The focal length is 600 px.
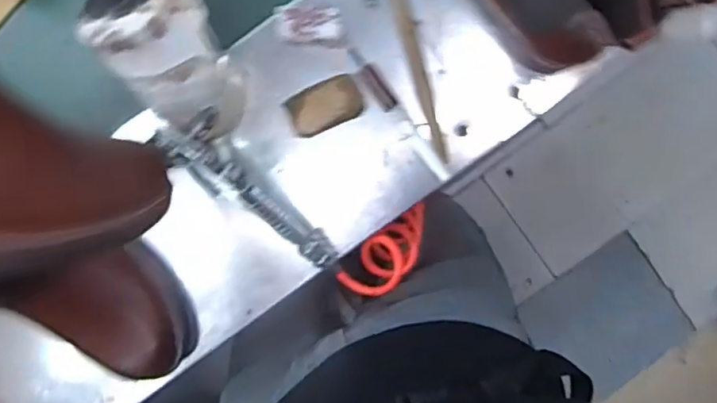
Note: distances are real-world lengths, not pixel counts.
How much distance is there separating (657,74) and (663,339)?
63.8 cm

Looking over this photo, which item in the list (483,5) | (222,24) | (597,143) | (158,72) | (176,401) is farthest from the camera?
(597,143)

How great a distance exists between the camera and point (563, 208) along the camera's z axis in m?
1.39

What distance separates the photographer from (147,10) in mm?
456

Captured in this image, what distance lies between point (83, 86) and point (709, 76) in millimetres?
1243

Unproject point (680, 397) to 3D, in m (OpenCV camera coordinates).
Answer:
(0.772, 0.470, 1.385)

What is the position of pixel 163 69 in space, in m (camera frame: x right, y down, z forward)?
(-0.152, -0.104, 0.479)

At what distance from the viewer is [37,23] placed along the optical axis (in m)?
0.65

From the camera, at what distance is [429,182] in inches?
23.29

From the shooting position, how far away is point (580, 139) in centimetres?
136.4

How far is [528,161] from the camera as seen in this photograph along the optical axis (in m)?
1.39

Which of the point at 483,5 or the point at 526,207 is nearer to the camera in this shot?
the point at 483,5

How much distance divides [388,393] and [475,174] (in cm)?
101.0

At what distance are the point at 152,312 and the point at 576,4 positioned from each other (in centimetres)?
46.4

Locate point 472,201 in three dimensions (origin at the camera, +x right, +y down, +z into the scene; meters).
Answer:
(0.272, -0.002, 1.405)

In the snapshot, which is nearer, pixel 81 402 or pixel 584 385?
pixel 584 385

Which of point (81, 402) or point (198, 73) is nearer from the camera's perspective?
point (198, 73)

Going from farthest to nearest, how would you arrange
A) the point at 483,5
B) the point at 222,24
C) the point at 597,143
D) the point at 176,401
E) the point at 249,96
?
the point at 597,143 > the point at 176,401 > the point at 222,24 > the point at 249,96 > the point at 483,5

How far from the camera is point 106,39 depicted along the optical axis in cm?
46.0

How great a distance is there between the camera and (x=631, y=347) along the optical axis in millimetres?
1377

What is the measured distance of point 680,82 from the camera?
1327 millimetres

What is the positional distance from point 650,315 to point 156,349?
1213 millimetres

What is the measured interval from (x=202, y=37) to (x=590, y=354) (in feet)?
3.97
